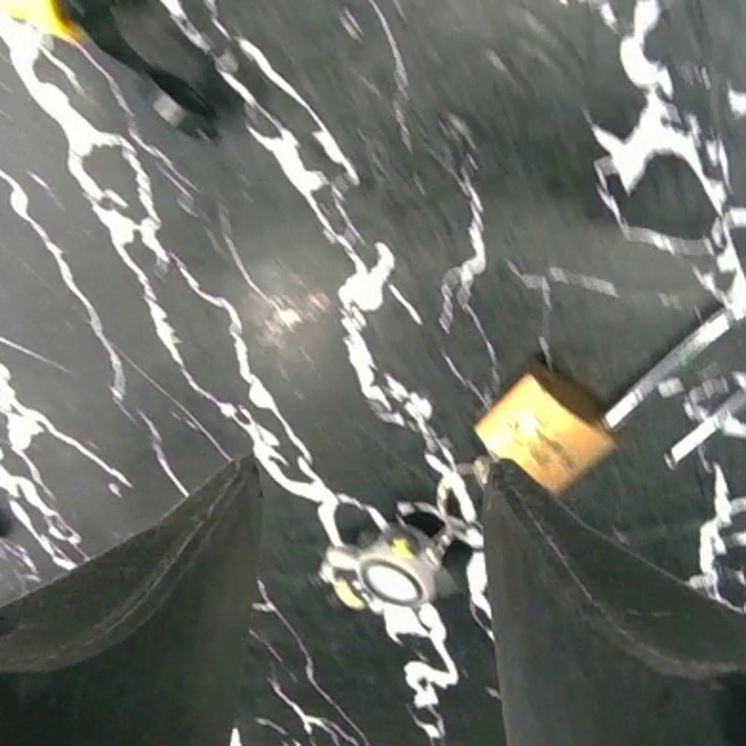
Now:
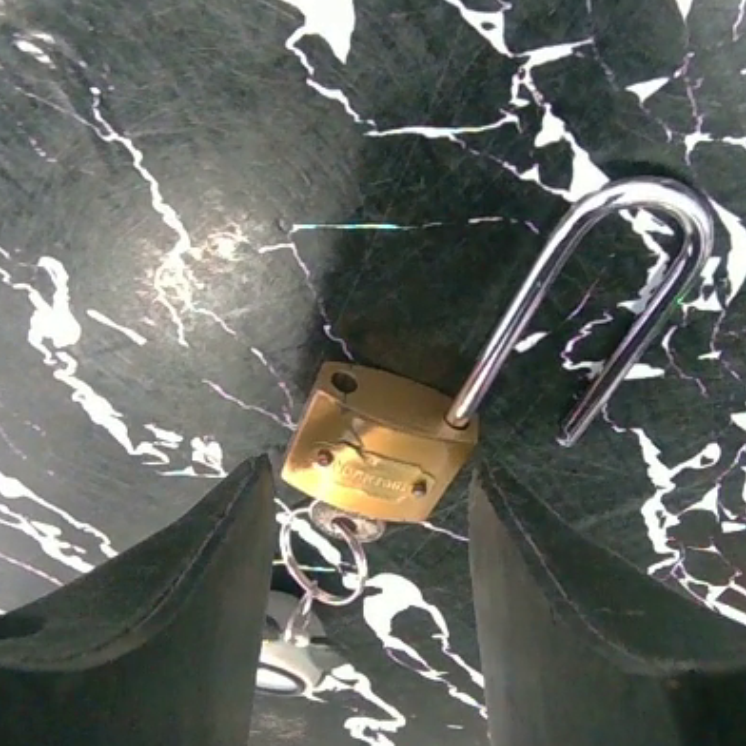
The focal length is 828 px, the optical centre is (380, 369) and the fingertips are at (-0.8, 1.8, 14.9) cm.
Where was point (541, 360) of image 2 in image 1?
[671, 399]
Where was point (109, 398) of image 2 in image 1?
[372, 351]
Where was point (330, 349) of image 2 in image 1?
[537, 355]
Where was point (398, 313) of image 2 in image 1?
[592, 342]
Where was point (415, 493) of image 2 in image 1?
[565, 469]
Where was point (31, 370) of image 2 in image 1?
[329, 315]
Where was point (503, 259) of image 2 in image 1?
[671, 326]
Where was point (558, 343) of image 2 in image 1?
[685, 389]
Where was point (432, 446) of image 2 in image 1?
[585, 440]
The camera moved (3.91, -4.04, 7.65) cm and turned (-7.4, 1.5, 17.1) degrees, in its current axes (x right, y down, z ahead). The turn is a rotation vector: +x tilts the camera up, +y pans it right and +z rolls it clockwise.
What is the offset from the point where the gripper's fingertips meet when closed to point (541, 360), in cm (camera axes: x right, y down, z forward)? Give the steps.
In image 1: (671, 399)
Lens distortion: small
Without the rotation = (671, 399) rotated by (7.4, -1.5, -17.1) degrees = (630, 210)
Shift in y = 210 - 360 = -150 px
Pixels from centre = 210 - 369 = -159 px
Depth = (focal length * move down - pixels from centre * move ahead) / shift = (828 * (-4.04) - (-159) * 7.65) / (-150) = (-3345.12 - (-1216.35)) / (-150) = -2128.77 / (-150) = 14.2 cm
Right of the camera = (x - centre x) * depth / focal length = (541 - 380) * 14.2 / 828 = 2.8 cm
Down from the camera = (y - centre y) * depth / focal length = (360 - 369) * 14.2 / 828 = -0.2 cm
Offset = (right, down, depth) - fingertips = (2.8, -0.2, 14.2) - (-0.8, 1.8, 14.9) = (3.6, -2.0, -0.7) cm
Would closing now pinch that exact spot? no
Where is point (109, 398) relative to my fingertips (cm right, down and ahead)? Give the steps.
In image 1: (372, 351)
Lens distortion: small
Without the rotation = (372, 351) rotated by (7.4, -1.5, -17.1) degrees = (329, 251)
Shift in x = 329 - 109 = 220 px
Pixels from centre = 329 - 380 = -51 px
Depth = (focal length * move right - pixels from centre * move ahead) / shift = (828 * 3.91 - (-51) * 7.65) / 220 = (3237.48 - (-390.15)) / 220 = 3627.63 / 220 = 16.5 cm
Right of the camera = (x - centre x) * depth / focal length = (109 - 380) * 16.5 / 828 = -5.4 cm
Down from the camera = (y - centre y) * depth / focal length = (398 - 369) * 16.5 / 828 = 0.6 cm
Offset = (right, down, depth) - fingertips = (-5.4, 0.6, 16.5) - (-0.8, 1.8, 14.9) = (-4.6, -1.2, 1.6) cm
Would closing now pinch that exact spot? no
